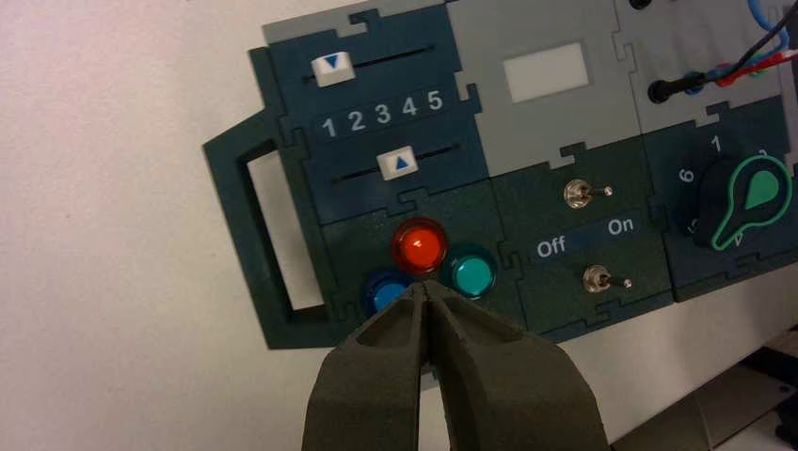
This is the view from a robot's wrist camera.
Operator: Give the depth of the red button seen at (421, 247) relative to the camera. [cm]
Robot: About 22.0 cm
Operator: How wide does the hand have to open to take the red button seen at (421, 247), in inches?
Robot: About 1.2 in
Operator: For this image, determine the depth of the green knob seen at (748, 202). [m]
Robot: About 0.233 m
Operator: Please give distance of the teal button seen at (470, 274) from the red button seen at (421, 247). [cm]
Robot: About 3.2 cm
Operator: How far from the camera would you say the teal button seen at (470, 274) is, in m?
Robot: About 0.225 m
